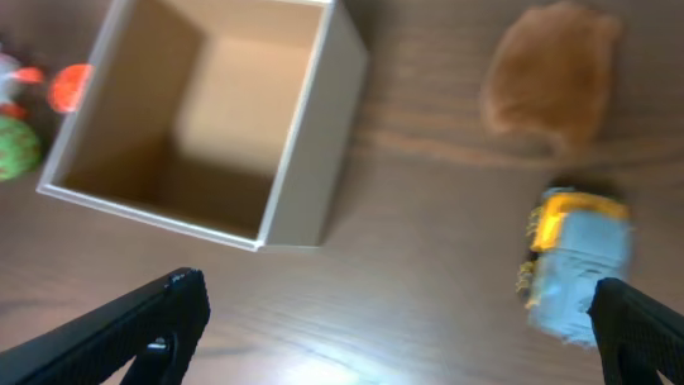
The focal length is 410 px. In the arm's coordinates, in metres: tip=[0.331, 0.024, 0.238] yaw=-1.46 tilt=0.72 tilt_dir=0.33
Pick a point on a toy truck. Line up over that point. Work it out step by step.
Toy truck: at (575, 264)
Going straight down, the gripper lands at: (454, 279)
Gap right in the image ≈ 0.080 m
Gap up in the image ≈ 0.012 m
Image right, in the arm's axes = (cos(yaw), sin(yaw)) = (cos(-1.46), sin(-1.46)) = (0.111, -0.994)
Image up, in the arm's axes = (-sin(yaw), cos(yaw)) = (0.994, 0.111)
Move = gap right × image right + gap up × image up = 0.080 × (0.111, -0.994) + 0.012 × (0.994, 0.111) = (0.021, -0.078) m
Target = tip + move = (0.331, 0.024) + (0.021, -0.078) = (0.352, -0.054) m
Length of the move = √(0.021² + (-0.078)²) = 0.081 m
Already lined up (within 0.02 m)? 0.081 ≥ 0.02, so no
